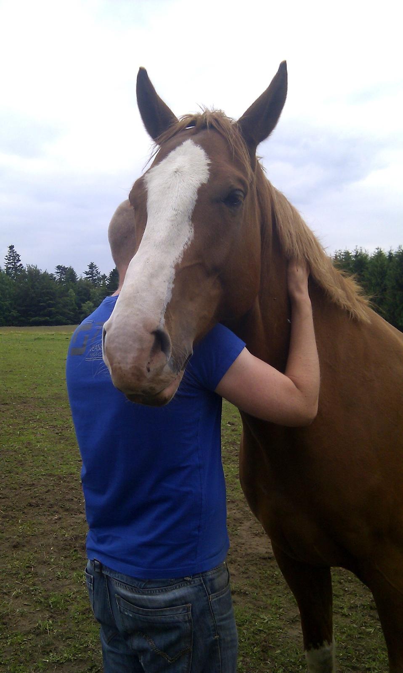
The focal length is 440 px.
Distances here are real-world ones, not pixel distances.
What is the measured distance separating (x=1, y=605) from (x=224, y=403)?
7479 millimetres

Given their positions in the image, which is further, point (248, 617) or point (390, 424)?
point (248, 617)

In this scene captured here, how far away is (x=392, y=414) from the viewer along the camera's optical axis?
2031 mm

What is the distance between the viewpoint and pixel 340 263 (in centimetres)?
260

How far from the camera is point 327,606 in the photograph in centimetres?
249

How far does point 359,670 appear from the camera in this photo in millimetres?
2738

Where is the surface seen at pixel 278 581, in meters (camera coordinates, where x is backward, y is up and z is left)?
(-3.58, -1.99, -0.62)

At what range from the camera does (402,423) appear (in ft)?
6.72

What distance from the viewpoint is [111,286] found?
82.5 ft

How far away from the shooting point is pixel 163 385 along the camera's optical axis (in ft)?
3.84

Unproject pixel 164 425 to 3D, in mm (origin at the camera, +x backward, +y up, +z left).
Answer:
(-1398, -282, 116)

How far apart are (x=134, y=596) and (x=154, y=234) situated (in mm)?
1126

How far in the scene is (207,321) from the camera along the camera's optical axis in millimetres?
1493

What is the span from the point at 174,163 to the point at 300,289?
749mm

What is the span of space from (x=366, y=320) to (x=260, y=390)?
101 centimetres

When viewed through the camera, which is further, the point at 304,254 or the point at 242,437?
the point at 242,437

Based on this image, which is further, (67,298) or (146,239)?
(67,298)

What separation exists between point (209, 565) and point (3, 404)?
868cm

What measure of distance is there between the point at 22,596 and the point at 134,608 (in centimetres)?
255

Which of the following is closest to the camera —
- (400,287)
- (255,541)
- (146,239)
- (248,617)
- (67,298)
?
(146,239)

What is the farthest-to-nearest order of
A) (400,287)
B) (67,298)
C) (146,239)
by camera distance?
(67,298) > (400,287) > (146,239)

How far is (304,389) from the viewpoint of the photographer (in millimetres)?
1519

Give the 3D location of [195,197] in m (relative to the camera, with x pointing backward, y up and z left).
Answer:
(-1.46, 0.46, 0.02)
